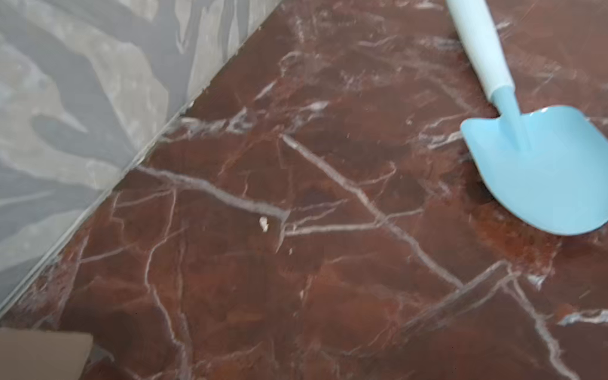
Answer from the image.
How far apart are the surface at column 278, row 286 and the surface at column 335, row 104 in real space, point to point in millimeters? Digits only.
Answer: 125
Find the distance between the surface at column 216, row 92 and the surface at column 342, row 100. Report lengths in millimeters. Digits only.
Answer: 94
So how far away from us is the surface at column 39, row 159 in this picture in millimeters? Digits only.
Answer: 297
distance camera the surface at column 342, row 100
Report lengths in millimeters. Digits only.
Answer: 272
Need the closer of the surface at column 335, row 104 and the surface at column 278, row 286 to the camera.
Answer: surface at column 278, row 286
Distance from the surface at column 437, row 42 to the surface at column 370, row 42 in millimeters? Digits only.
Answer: 52
